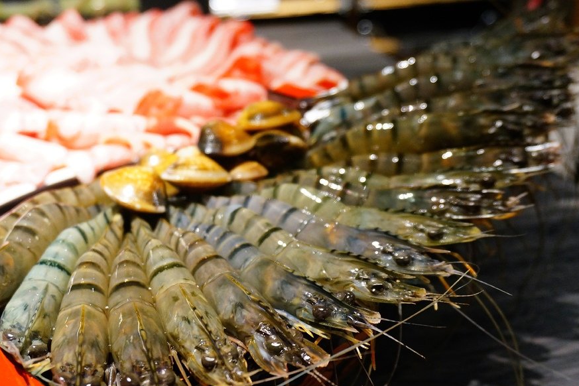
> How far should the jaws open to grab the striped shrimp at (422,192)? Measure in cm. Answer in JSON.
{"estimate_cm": 2.1}
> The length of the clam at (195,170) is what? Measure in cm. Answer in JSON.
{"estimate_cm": 3.8}
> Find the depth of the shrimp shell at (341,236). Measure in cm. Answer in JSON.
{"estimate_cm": 34.3}
